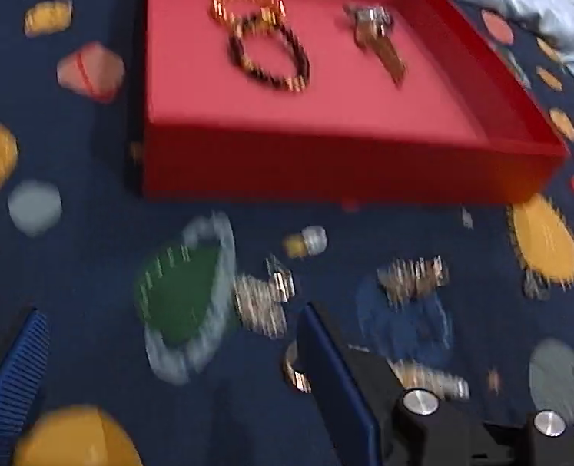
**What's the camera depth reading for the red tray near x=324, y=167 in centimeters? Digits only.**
21.3

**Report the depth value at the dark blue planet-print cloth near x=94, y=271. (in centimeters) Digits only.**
18.3

